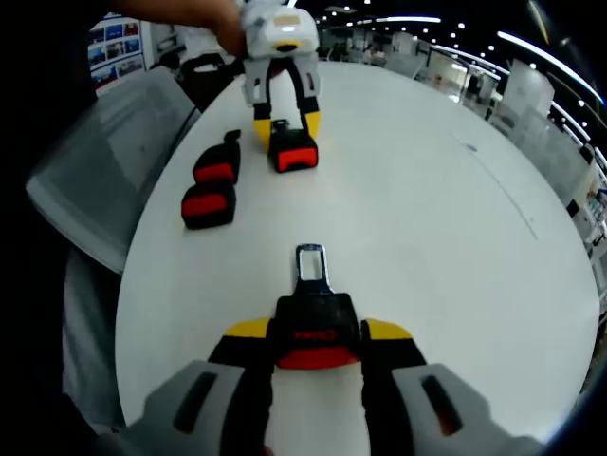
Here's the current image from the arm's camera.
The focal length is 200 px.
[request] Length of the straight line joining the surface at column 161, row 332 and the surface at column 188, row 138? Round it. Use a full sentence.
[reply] The surface at column 188, row 138 lies at a distance from the surface at column 161, row 332 of about 14 inches.
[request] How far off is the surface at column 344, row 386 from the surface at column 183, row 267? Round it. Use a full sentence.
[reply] As the crow flies, the surface at column 183, row 267 to the surface at column 344, row 386 is 6 inches.
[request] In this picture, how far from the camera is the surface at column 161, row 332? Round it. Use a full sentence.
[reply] The surface at column 161, row 332 is at a depth of 4 inches.
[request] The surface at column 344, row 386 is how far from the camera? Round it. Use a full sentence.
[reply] Along the camera's viewing axis, the surface at column 344, row 386 is 4 inches out.
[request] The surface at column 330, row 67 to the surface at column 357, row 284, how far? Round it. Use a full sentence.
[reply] From the surface at column 330, row 67 to the surface at column 357, row 284 it is 49 inches.
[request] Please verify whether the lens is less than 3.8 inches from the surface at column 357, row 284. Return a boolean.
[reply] false
